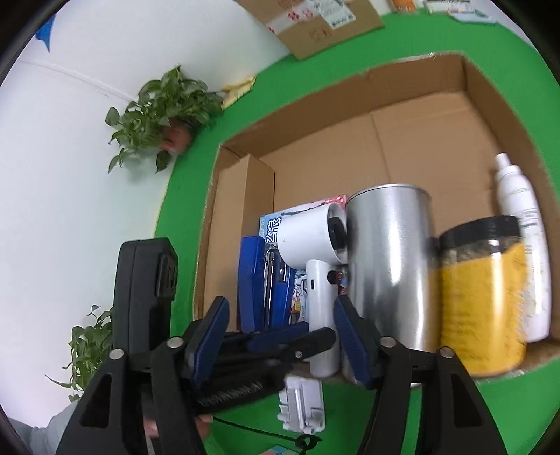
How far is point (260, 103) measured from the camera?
55.5 cm

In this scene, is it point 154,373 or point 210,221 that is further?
point 210,221

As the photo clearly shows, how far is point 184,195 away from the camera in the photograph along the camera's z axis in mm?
698

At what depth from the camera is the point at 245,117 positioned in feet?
1.910

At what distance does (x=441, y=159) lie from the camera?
7.50 inches

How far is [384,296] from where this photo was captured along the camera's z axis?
0.139 meters

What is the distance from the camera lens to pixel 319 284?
0.661 feet

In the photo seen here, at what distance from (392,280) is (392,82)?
11.20 inches

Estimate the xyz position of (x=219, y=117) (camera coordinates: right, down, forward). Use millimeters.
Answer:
(-230, -478, 733)

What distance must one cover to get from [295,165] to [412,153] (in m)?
0.192

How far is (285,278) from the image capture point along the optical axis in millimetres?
249

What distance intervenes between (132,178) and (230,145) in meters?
0.669

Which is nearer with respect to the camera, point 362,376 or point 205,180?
point 362,376

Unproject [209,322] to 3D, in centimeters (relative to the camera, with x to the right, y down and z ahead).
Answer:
(-3.0, 3.8, 8.7)

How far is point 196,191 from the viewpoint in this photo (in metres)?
0.633

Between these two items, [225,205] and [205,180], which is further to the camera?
[205,180]

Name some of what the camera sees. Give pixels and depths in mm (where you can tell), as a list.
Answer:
- potted plant [164,116]: 647 mm
- yellow jar [482,298]
- white spray bottle [538,251]
- green tabletop [413,38]

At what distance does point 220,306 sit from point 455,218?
23.2 cm
